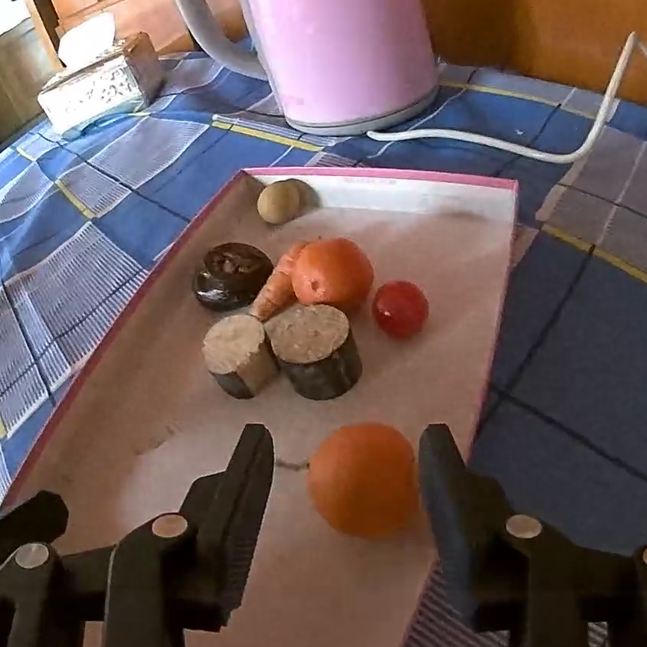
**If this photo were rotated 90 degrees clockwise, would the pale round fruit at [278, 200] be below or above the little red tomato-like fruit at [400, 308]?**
above

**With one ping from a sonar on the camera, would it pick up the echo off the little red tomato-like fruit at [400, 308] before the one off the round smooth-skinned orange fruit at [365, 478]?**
no

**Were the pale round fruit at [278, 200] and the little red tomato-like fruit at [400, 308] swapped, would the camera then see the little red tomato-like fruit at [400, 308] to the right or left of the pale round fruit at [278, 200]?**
left

